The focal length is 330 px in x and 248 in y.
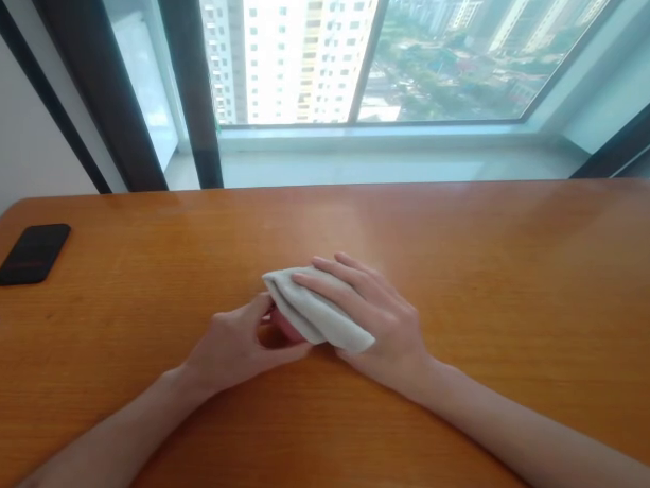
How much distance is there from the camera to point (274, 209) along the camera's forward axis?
0.59 meters

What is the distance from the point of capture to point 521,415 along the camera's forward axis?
291 mm

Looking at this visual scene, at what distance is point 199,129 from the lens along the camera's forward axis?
649 millimetres

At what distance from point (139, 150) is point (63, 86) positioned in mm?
191

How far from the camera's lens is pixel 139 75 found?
159.0 cm

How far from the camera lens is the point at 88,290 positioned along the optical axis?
1.332 ft

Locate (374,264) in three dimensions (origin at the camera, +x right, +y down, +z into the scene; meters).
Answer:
(0.065, 0.041, 0.497)

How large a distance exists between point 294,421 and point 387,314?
17.4 centimetres

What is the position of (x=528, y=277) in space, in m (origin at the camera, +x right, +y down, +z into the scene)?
(0.260, 0.065, 0.509)

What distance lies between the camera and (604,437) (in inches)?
13.66

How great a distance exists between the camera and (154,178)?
2.317ft

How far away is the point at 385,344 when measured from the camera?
0.29 metres

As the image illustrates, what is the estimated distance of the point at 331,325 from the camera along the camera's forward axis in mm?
263

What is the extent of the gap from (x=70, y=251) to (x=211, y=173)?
38.6 cm

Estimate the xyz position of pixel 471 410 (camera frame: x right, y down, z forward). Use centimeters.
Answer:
(11.8, 18.3, 28.8)

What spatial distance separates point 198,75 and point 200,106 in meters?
0.06
